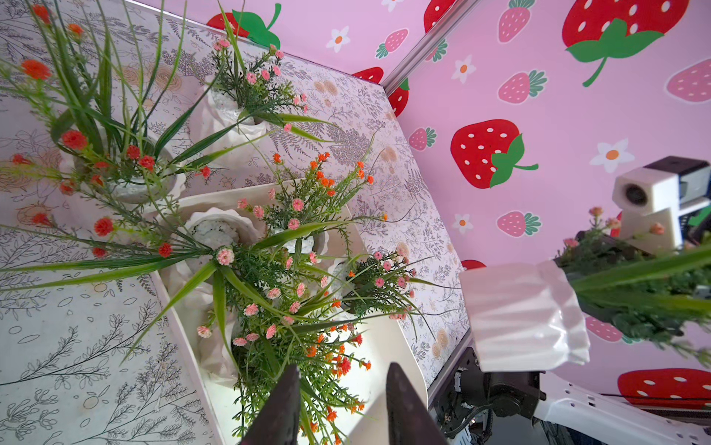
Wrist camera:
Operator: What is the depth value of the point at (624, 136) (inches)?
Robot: approx. 19.8 in
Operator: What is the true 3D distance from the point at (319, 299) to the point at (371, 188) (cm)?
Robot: approx. 37.2 cm
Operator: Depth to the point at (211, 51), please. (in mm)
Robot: approx. 415 mm
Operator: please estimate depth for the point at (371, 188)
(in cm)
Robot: approx. 55.4 cm
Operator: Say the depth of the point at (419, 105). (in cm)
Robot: approx. 76.3 cm
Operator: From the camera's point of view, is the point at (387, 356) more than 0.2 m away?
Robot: yes
